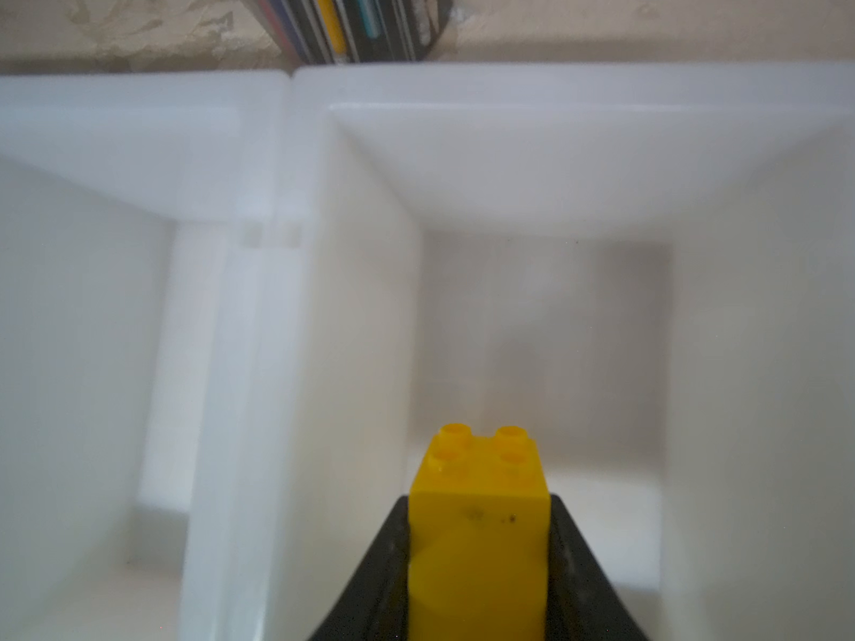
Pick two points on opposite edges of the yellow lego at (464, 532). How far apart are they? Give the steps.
Physical size ≈ 2.9 cm
Edges: (410, 532), (548, 532)
Size in pixels = 548 − 410 = 138 px
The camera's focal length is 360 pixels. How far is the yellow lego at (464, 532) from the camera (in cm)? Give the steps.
Distance = focal length × physical size / size in pixels = 360 × 2.9 / 138 = 7.6 cm
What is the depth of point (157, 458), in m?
0.160
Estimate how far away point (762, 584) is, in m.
0.079
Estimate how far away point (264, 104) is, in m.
0.081
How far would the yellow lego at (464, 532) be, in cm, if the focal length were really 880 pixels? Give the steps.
Distance = focal length × physical size / size in pixels = 880 × 2.9 / 138 = 18.5 cm
